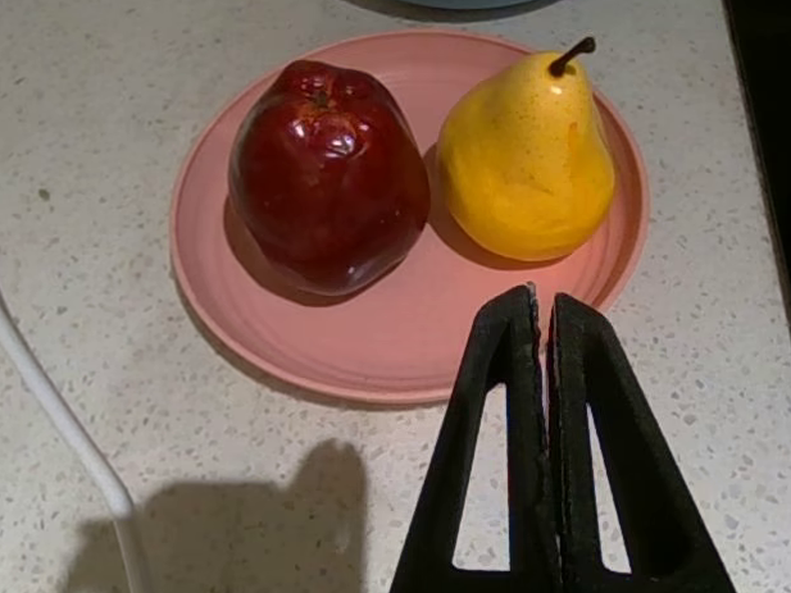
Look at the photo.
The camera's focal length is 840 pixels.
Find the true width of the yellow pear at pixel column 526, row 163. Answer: About 6.5 centimeters.
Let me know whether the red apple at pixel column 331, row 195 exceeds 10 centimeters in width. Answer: No.
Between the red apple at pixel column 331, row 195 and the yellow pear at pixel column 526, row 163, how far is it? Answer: About 7.8 centimeters.
